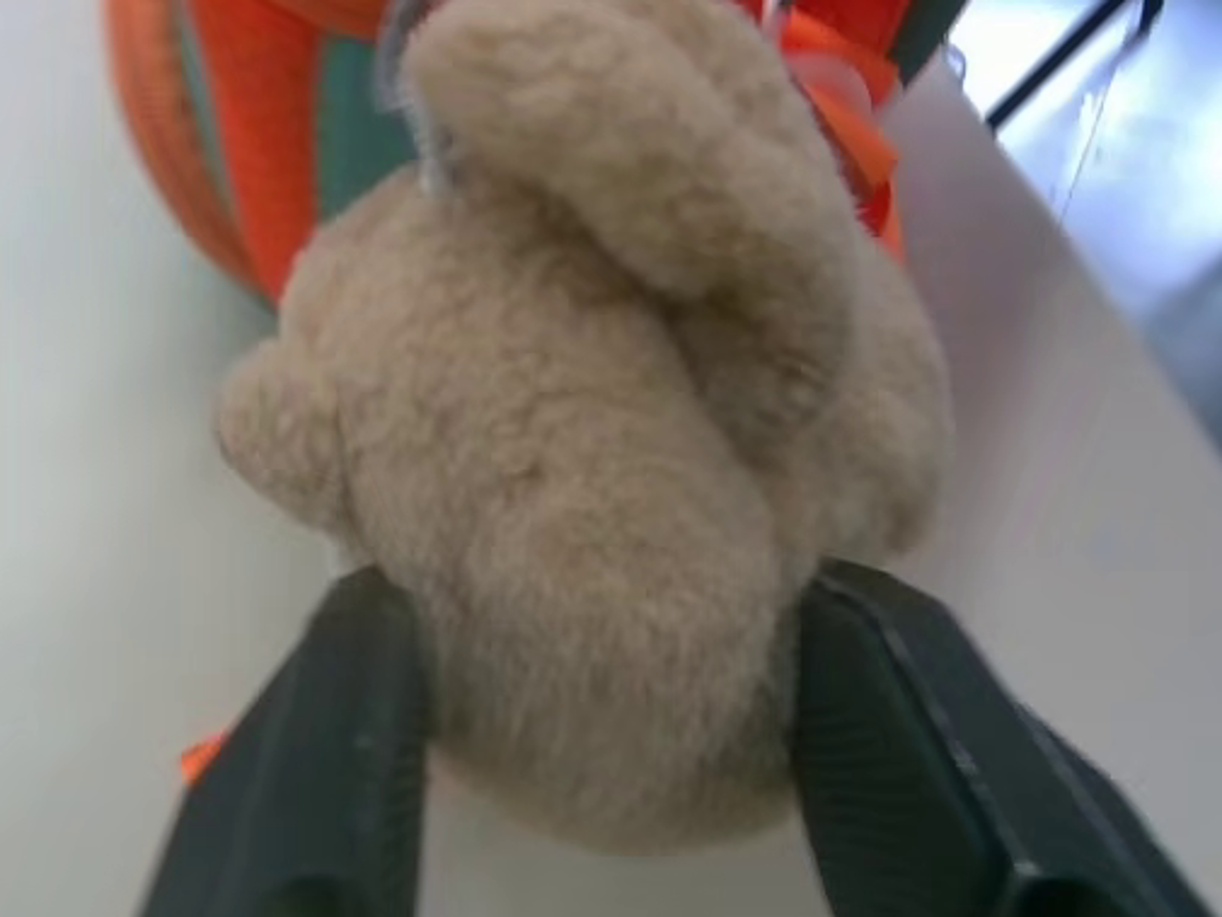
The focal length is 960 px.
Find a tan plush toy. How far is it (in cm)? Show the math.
Position in the image: (613, 385)
Edges: (436, 725), (785, 73)
Apparent size = √((785 − 436)² + (725 − 73)²) = 740 px
True size ≈ 6.5 cm
Distance = focal length × true size ÷ apparent size = 960 × 6.5 ÷ 740 = 8.4 cm
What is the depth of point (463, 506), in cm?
8.6
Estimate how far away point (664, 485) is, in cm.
8.2
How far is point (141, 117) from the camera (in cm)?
15.2
